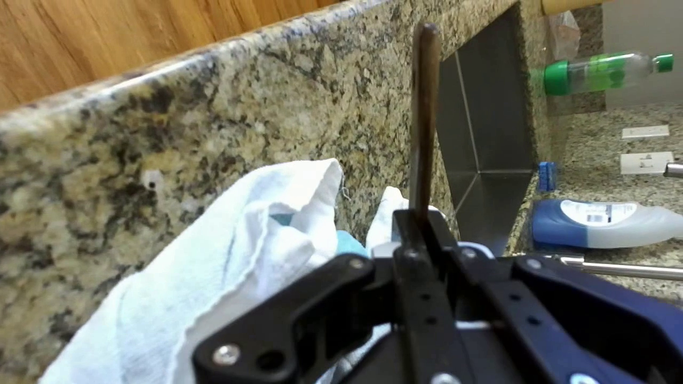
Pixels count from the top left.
Question: In this picture, how far from the camera is pixel (203, 185)? Measure in millimeters.
Answer: around 210 millimeters

Question: What distance separates pixel (478, 133) from the camera? Measure in millimeters.
Answer: around 1040 millimeters

Question: Length of the straight line joining pixel (487, 36) and pixel (639, 188)? Measure in millimeters.
Answer: around 572 millimeters

Question: how far away is pixel (487, 36) from the camera in this shot
Measure in millimeters.
Answer: around 906 millimeters

Question: How far from the camera would you say pixel (138, 209) is? Measure in millimeters.
Answer: around 182 millimeters

